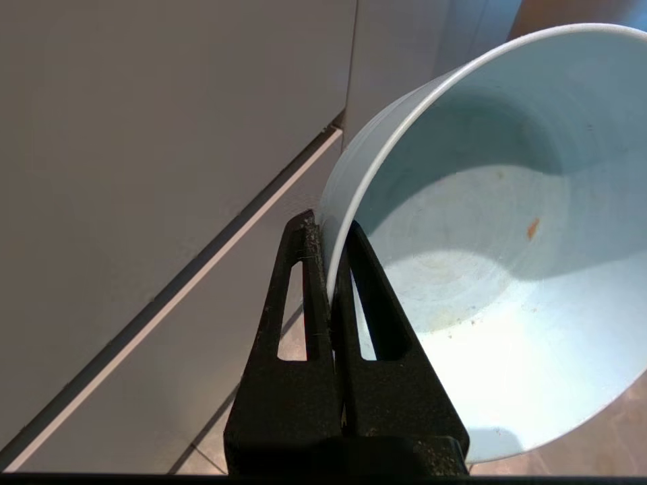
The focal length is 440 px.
How far is the spot at <147, 202> from me, looking through this camera?
Answer:
322 mm
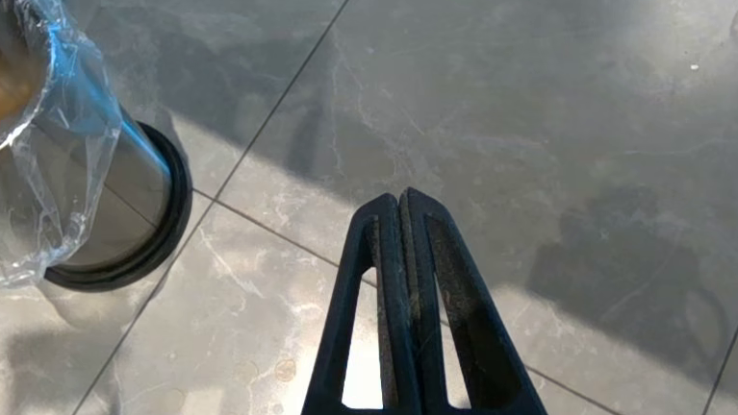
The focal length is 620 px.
How far is the floor tiles seen at <549, 129> from me, looking through this camera?
Answer:
768 mm
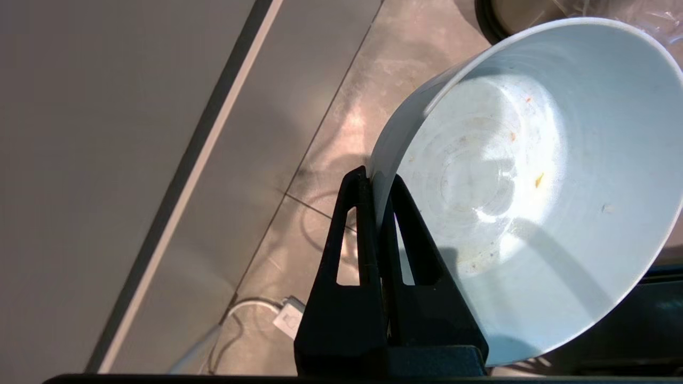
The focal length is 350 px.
How far is the pale blue-white dish seen at <534, 181> from me, looking through this camera?
Answer:
182 mm
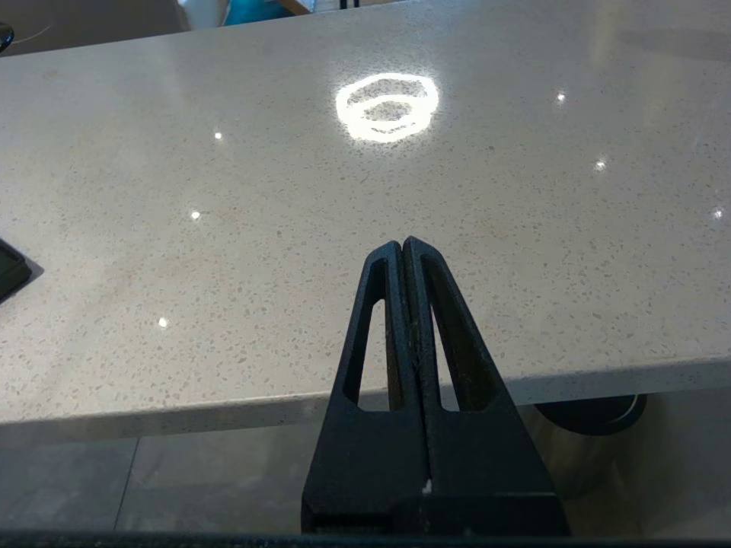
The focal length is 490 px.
How far is the dark cylinder seen at <583, 426> from me, looking through this camera?
Answer:
805 mm
